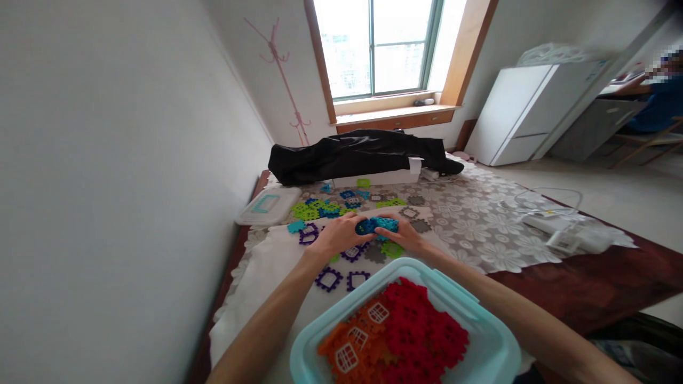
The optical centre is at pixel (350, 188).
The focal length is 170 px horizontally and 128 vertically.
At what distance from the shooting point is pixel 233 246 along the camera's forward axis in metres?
0.509

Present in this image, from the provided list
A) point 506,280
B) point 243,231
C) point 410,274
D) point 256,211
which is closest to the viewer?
point 410,274

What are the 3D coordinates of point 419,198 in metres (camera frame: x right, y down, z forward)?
(0.248, 0.047, 0.607)

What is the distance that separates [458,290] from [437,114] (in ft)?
7.846

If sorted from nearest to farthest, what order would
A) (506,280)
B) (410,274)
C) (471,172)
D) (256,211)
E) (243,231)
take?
1. (410,274)
2. (506,280)
3. (243,231)
4. (256,211)
5. (471,172)

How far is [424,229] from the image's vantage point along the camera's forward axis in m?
0.488

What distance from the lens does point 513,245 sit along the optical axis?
16.91 inches

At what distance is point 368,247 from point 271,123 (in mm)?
1564

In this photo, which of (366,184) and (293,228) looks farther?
(366,184)

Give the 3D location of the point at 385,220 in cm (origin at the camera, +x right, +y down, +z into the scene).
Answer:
(8.9, 10.7, 42.7)

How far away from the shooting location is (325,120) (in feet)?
5.531

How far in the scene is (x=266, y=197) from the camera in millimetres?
687

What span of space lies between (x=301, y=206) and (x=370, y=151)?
36.1 cm

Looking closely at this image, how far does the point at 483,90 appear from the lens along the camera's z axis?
6.228ft

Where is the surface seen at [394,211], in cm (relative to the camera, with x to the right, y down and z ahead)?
(14.1, 9.4, 54.1)

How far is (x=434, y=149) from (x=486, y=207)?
318 mm

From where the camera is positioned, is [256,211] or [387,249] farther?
[256,211]

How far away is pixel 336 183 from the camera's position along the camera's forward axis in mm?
717

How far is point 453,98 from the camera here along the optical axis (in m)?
2.018

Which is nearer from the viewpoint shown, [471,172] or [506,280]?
[506,280]

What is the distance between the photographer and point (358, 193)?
66.5 cm

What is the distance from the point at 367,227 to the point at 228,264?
0.408m

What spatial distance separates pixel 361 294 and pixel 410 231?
20.5 cm
